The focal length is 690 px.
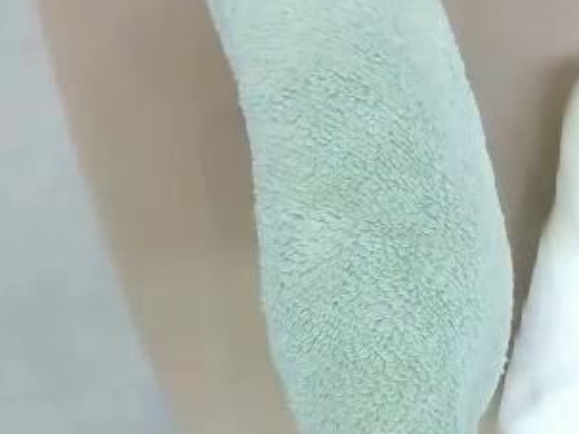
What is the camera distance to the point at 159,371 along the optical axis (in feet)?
1.383

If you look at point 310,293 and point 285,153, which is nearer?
point 310,293

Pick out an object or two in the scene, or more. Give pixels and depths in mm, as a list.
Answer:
- mint towel (375,301): 130 mm

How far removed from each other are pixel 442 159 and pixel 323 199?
0.029 metres

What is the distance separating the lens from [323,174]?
0.487 ft

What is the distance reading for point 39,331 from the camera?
1.467 metres

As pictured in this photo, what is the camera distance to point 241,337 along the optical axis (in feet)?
1.335

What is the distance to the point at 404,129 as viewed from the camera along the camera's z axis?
154 mm

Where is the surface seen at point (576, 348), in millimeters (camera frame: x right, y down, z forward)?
(138, 61, 309)

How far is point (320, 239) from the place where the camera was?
0.457 feet

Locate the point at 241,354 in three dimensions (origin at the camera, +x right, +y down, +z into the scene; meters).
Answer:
(-0.029, 0.082, 0.411)

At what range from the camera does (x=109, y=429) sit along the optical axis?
1.539 meters

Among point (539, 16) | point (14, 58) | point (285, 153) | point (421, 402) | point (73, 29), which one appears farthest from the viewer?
point (14, 58)

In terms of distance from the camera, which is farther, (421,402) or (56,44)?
(56,44)

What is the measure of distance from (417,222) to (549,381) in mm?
223

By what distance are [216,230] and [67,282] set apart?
1.122m

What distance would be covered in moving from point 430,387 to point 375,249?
0.030 metres

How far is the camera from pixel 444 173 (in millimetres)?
149
